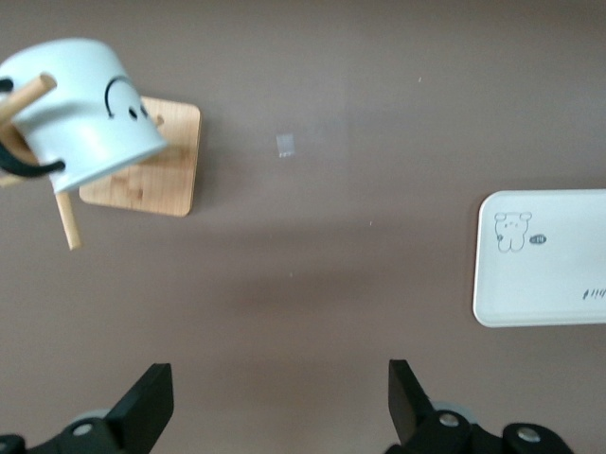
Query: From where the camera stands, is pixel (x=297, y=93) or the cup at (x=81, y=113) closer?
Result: cup at (x=81, y=113)
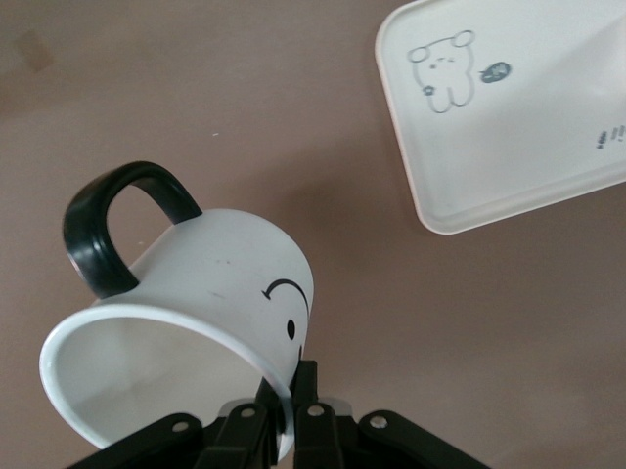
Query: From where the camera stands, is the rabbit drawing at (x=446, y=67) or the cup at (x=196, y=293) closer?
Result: cup
